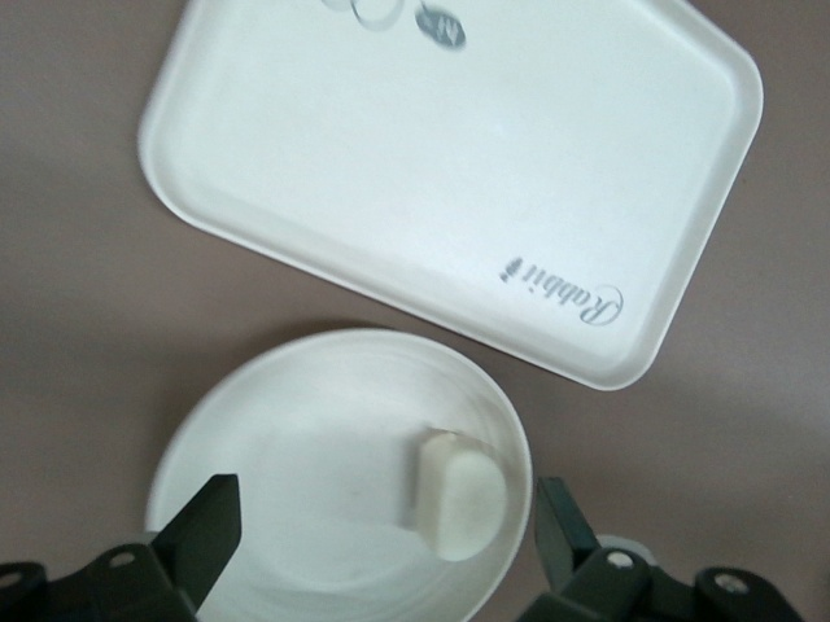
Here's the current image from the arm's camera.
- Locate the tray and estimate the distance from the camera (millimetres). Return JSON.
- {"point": [455, 169], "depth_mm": 265}
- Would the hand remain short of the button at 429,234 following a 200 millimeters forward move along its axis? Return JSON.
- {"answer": null}
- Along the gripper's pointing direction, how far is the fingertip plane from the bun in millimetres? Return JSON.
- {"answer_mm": 90}
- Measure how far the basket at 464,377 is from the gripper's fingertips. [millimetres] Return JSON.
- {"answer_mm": null}
